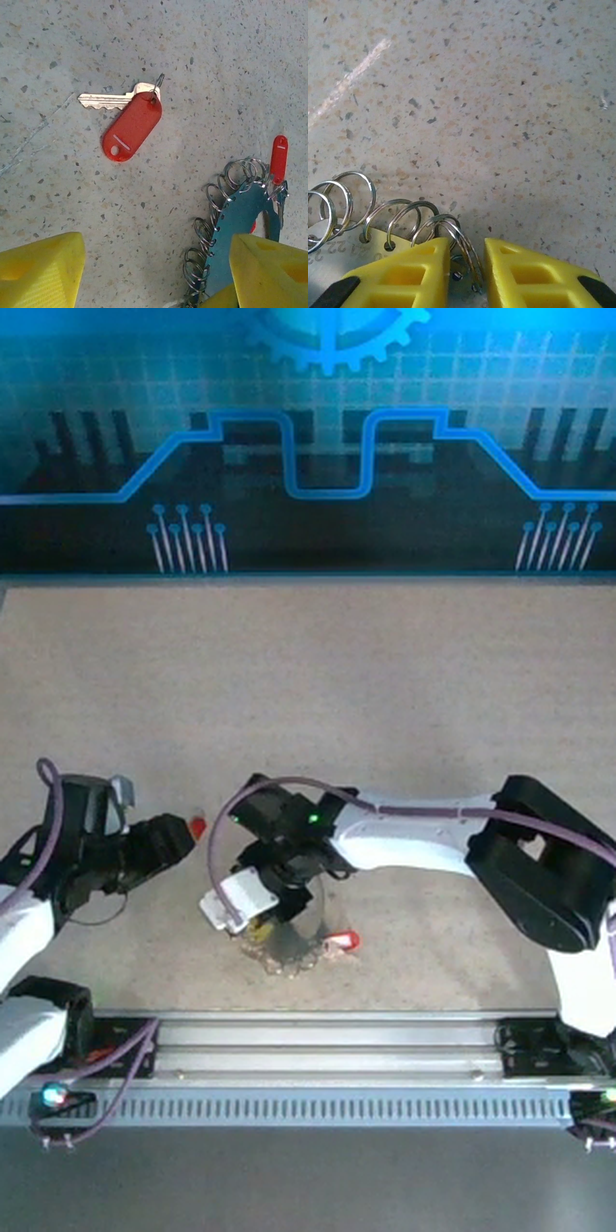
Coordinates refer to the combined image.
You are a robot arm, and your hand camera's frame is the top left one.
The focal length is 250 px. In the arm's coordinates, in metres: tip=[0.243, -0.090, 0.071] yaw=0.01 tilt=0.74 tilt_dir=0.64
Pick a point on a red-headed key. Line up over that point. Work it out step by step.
Red-headed key: at (278, 159)
Going straight down, the gripper lands at: (93, 207)
Error right in the picture ≈ 0.190 m
Error up in the picture ≈ 0.019 m
Picture right, in the arm's axes = (cos(yaw), sin(yaw)) = (cos(0.01), sin(0.01)) = (1.000, 0.010)
Picture up, in the arm's axes = (-sin(yaw), cos(yaw)) = (-0.010, 1.000)
Move = error right · picture right + error up · picture up = 0.190 · (1.000, 0.010) + 0.019 · (-0.010, 1.000) = (0.190, 0.021) m
Target = tip + move = (0.243, -0.090) + (0.190, 0.021) = (0.433, -0.069) m
Distance to move = √(0.190² + 0.021²) = 0.191 m
Lined up to begin with (within 0.02 m)? 0.191 ≥ 0.02, so no
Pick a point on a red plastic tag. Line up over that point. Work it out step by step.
Red plastic tag: at (132, 128)
Going straight down, the gripper lands at: (93, 207)
Error right in the picture ≈ 0.023 m
Error up in the picture ≈ 0.045 m
Picture right, in the arm's axes = (cos(yaw), sin(yaw)) = (cos(0.01), sin(0.01)) = (1.000, 0.010)
Picture up, in the arm's axes = (-sin(yaw), cos(yaw)) = (-0.010, 1.000)
Move = error right · picture right + error up · picture up = 0.023 · (1.000, 0.010) + 0.045 · (-0.010, 1.000) = (0.023, 0.045) m
Target = tip + move = (0.243, -0.090) + (0.023, 0.045) = (0.266, -0.045) m
Distance to move = √(0.023² + 0.045²) = 0.051 m
Lined up to begin with (within 0.02 m)? 0.051 ≥ 0.02, so no
